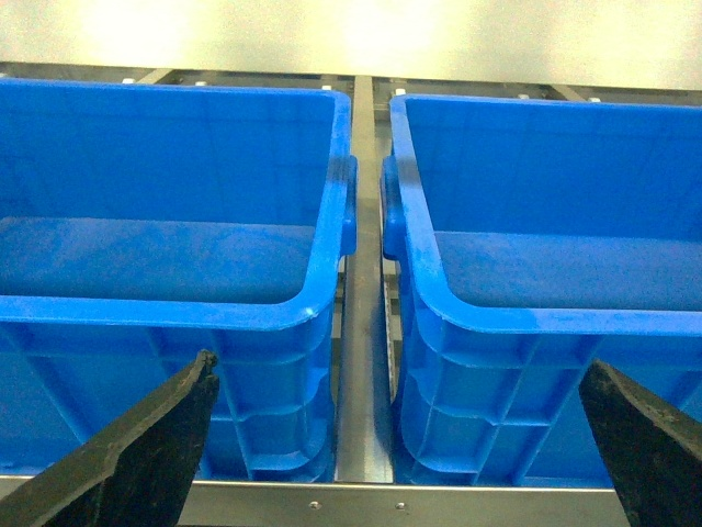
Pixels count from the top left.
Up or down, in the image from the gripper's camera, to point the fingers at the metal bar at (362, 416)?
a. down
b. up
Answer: a. down
